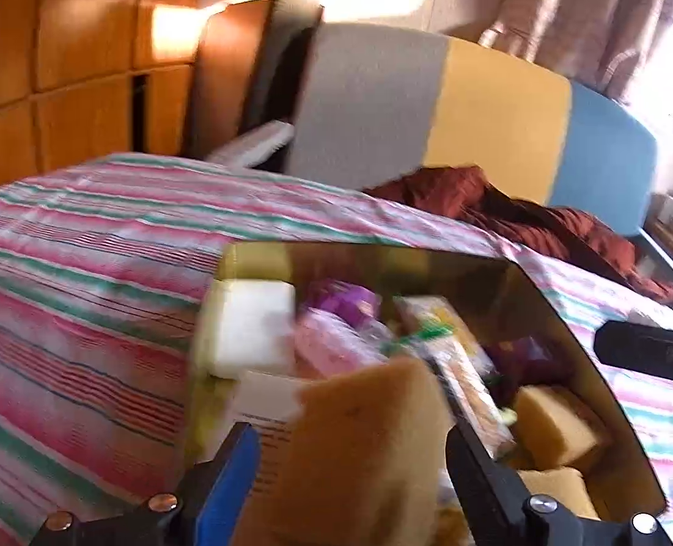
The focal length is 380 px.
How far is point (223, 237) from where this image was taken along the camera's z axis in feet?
1.345

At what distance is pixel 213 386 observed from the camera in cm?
23.2

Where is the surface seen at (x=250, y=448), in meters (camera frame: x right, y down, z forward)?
(-0.026, 0.052, 0.101)

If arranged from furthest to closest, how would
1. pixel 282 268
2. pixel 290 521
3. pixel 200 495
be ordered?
pixel 282 268 > pixel 290 521 > pixel 200 495

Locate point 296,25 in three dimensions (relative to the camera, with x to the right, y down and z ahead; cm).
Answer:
(-13.1, -79.3, 100.4)

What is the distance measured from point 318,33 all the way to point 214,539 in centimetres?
117.3

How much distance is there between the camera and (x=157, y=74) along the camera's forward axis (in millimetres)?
1003

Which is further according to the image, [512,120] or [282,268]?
[512,120]

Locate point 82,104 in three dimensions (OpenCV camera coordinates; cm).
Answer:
(-65.3, -46.6, 74.0)

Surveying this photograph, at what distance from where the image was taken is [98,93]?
2.583 ft

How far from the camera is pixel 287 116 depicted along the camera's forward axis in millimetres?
1087

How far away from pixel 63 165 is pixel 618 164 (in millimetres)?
1547

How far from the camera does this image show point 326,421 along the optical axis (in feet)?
0.460

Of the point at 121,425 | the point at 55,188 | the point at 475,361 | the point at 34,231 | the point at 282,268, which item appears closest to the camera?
the point at 121,425

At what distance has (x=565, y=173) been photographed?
924 millimetres

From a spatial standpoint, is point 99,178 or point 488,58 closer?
point 99,178

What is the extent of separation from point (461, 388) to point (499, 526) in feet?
0.543

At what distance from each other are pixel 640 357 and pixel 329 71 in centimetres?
106.3

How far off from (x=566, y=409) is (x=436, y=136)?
90.0 centimetres

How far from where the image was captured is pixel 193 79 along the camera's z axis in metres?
1.227

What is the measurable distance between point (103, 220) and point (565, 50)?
1.333 meters

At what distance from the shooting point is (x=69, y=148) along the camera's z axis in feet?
2.467

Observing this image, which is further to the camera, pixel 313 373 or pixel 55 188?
pixel 55 188
